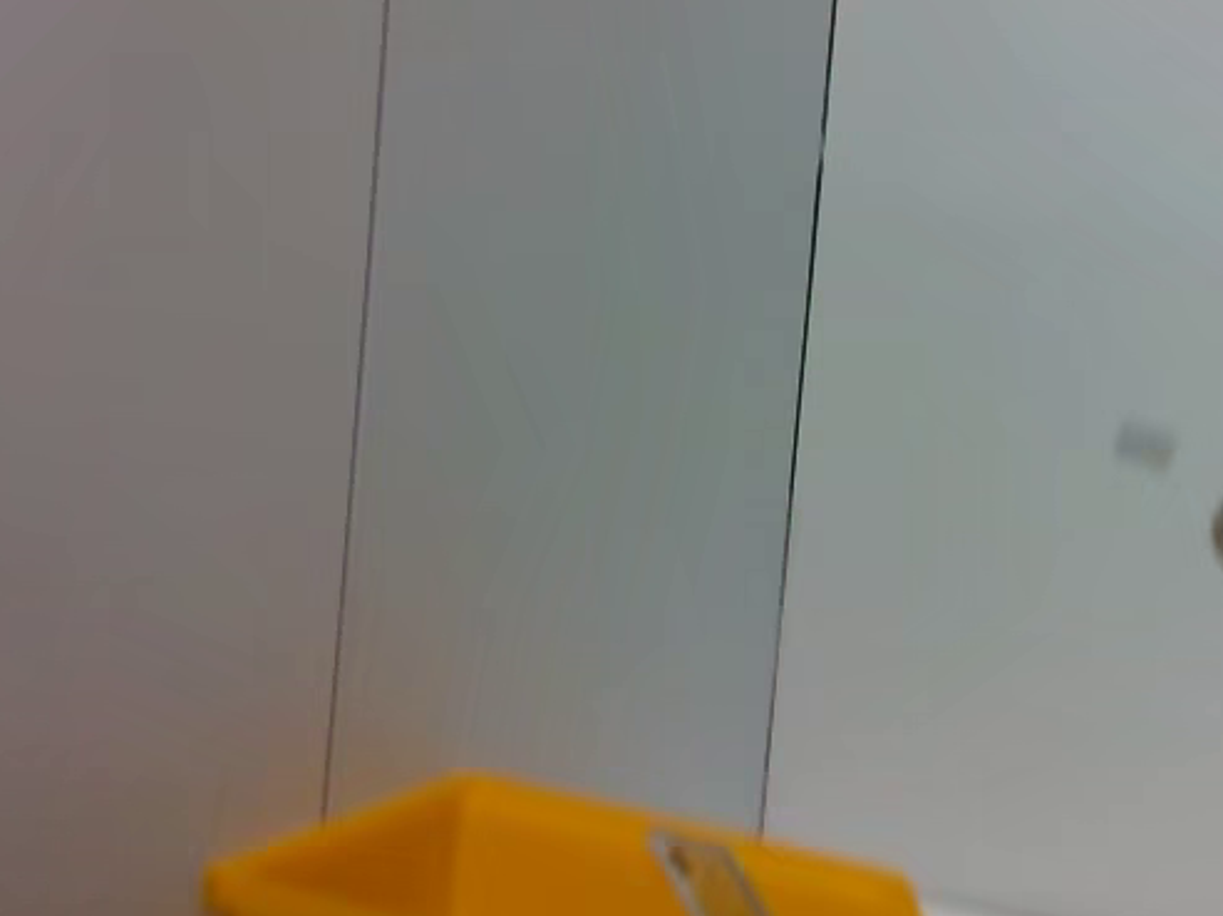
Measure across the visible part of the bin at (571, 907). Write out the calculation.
Physical size ≈ 22.7 cm
Edge pixels: (204, 889), (911, 889)
Apparent size = 911 - 204 = 707 px
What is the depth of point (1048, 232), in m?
0.82
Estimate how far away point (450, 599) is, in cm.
57.6
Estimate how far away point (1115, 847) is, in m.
0.82
